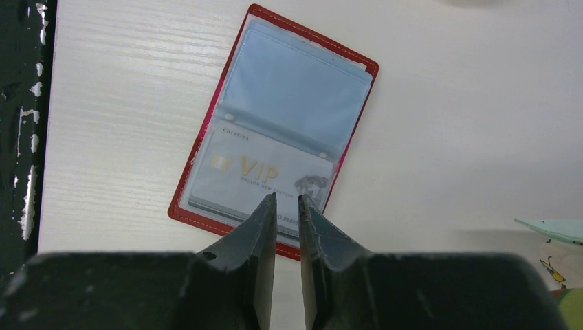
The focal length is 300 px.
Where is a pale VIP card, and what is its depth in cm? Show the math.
Pixel: (247, 166)
Opposite edges: (195, 161), (323, 206)
Span in the image = sqrt((323 - 195)**2 + (206 - 161)**2) = 136 px
Actual span ~ 9.3 cm
Distance = focal length * actual span / span in the image = 300 * 9.3 / 136 = 20.5 cm
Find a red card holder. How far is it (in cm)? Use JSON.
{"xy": [199, 220], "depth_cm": 20.1}
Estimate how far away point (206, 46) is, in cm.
20.2
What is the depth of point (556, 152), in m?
0.259
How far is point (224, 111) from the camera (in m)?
0.199
